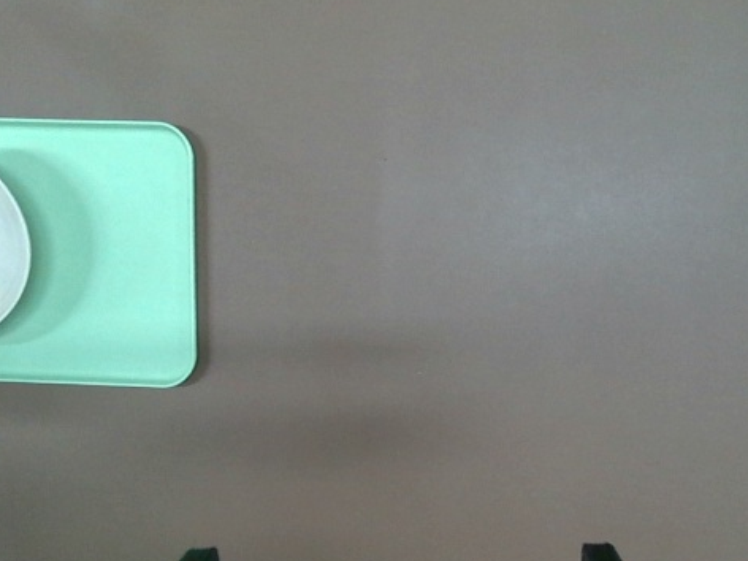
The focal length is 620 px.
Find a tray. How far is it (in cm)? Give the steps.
Pixel: (102, 314)
Edges: (64, 121), (64, 382)
Apparent size = 382 - 121 = 261 px
Actual size ≈ 26.8 cm
Distance = focal length × actual size / apparent size = 620 × 26.8 / 261 = 63.7 cm
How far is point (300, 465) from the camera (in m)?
0.647
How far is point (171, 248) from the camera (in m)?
0.621
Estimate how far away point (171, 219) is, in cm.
61.7
